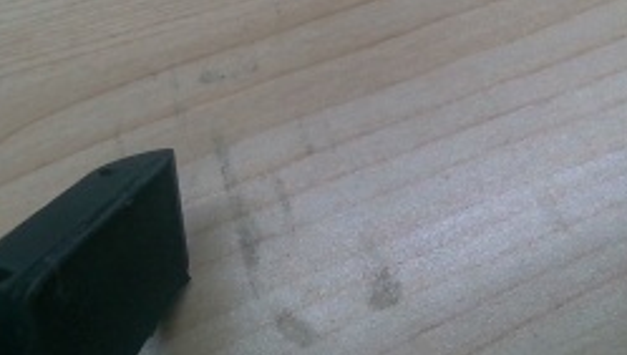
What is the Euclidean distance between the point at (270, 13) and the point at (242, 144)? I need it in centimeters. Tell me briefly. Roughly 3 cm.
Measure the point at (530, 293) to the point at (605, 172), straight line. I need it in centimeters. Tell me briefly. About 3 cm apart.
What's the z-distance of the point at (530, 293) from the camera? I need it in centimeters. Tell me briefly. Roughly 9 cm from the viewpoint.
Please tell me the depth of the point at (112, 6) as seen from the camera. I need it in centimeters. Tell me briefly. Somewhere near 13 cm.
